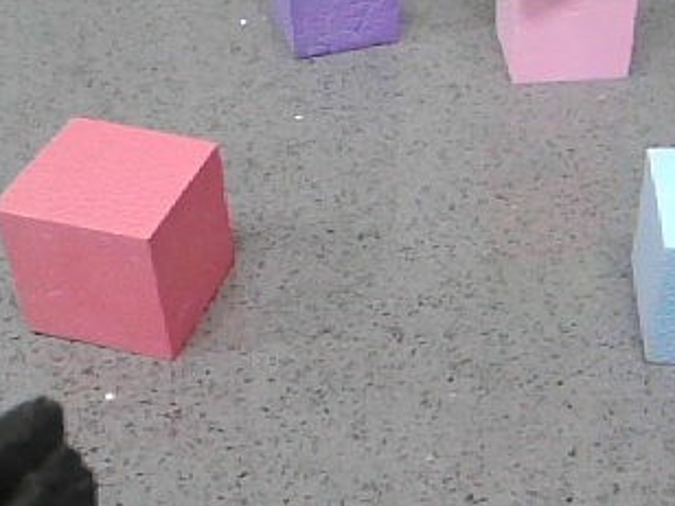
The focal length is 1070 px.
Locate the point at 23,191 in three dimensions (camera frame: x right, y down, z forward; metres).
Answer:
(-0.111, -0.022, 0.402)

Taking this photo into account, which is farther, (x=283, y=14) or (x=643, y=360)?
(x=283, y=14)

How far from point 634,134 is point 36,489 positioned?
18.16 inches

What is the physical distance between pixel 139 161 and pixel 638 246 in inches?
7.70

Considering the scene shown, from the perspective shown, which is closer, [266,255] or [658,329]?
[658,329]

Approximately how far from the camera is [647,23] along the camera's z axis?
1.954 feet

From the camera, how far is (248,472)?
0.376 meters

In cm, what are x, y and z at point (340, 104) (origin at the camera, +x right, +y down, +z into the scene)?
(0.2, -7.6, 54.8)

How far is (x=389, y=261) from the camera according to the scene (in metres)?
0.453

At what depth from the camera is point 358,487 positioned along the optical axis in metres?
0.367

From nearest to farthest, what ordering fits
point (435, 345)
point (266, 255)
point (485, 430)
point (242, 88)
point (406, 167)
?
1. point (485, 430)
2. point (435, 345)
3. point (266, 255)
4. point (406, 167)
5. point (242, 88)

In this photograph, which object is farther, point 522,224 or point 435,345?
point 522,224

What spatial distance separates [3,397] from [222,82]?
0.222 m

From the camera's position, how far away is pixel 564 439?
375 mm

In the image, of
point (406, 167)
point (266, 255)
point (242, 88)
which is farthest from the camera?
point (242, 88)

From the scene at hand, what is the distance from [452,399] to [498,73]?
0.230 metres

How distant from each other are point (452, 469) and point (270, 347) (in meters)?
0.091

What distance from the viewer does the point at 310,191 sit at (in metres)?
0.494

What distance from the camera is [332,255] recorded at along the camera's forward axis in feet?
1.506

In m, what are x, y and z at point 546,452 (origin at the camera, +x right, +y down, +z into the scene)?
(0.073, 0.070, 0.371)

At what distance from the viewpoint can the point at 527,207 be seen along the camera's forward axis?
1.563ft

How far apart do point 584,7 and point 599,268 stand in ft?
0.504

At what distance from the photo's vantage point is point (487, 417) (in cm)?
38.5
